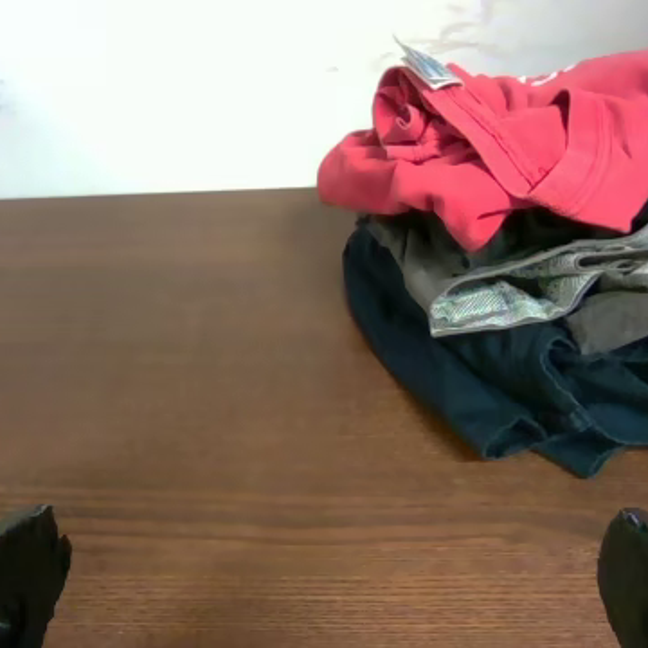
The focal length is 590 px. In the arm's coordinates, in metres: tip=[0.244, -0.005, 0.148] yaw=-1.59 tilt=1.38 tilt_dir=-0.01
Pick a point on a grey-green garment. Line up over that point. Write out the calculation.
Grey-green garment: at (607, 281)
Where the gripper would land: below the picture
Offset right in the picture ≈ 0.138 m
Offset up in the picture ≈ 0.202 m
Picture right, in the arm's axes = (cos(yaw), sin(yaw)) = (cos(-1.59), sin(-1.59)) = (-0.019, -1.000)
Picture up, in the arm's axes = (-sin(yaw), cos(yaw)) = (1.000, -0.019)
Move = offset right × picture right + offset up × picture up = 0.138 × (-0.019, -1.000) + 0.202 × (1.000, -0.019) = (0.199, -0.142) m
Goal = tip + move = (0.244, -0.005) + (0.199, -0.142) = (0.443, -0.147) m
Length of the move = √(0.199² + (-0.142)²) = 0.244 m
Lined up already (within 0.02 m)? 0.244 ≥ 0.02, so no
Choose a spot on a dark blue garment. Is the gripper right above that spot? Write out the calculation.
Dark blue garment: at (607, 396)
Where the gripper would land: below the picture
Offset right in the picture ≈ 0.138 m
Offset up in the picture ≈ 0.170 m
Picture right, in the arm's axes = (cos(yaw), sin(yaw)) = (cos(-1.59), sin(-1.59)) = (-0.019, -1.000)
Picture up, in the arm's axes = (-sin(yaw), cos(yaw)) = (1.000, -0.019)
Move = offset right × picture right + offset up × picture up = 0.138 × (-0.019, -1.000) + 0.170 × (1.000, -0.019) = (0.167, -0.141) m
Goal = tip + move = (0.244, -0.005) + (0.167, -0.141) = (0.411, -0.146) m
Length of the move = √(0.167² + (-0.141)²) = 0.219 m
Lined up (within 0.02 m)? 0.219 ≥ 0.02, so no
